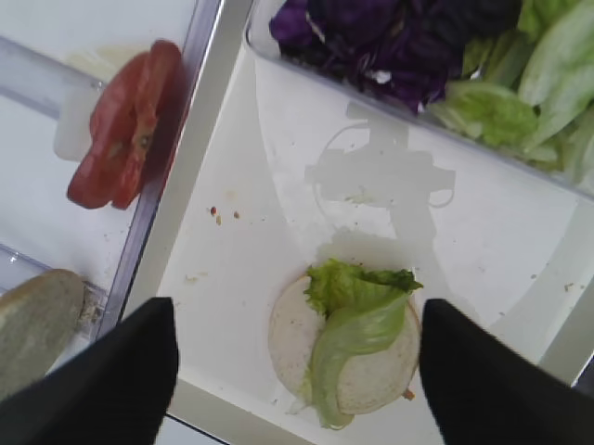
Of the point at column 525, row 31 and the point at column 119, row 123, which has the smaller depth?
the point at column 525, row 31
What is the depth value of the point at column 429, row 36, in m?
0.215 m
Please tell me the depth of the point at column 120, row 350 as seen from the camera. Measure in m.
0.089 m
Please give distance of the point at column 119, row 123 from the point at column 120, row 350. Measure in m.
0.176 m
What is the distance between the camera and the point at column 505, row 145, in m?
0.224 m
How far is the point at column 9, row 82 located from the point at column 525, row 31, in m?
0.299 m
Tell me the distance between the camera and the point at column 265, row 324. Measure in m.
0.297 m
